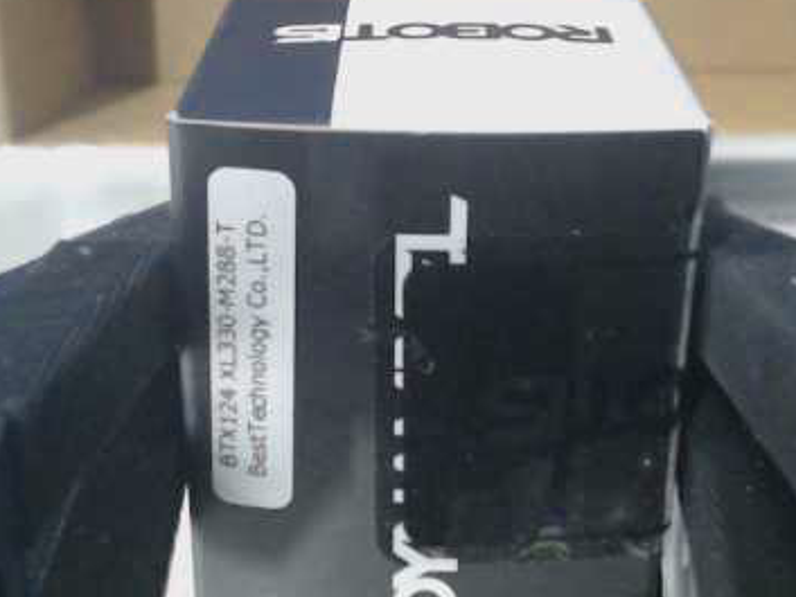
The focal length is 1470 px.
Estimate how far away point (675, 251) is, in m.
0.127
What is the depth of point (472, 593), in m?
0.145
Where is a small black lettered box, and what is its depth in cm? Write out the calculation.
Position in the image: (438, 176)
Opposite edges: (188, 313), (686, 313)
Size in pixels = 686 - 188 = 498 px
Physical size ~ 4.5 cm
Distance = focal length * physical size / size in pixels = 1470 * 4.5 / 498 = 13.3 cm
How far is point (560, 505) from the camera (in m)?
0.141
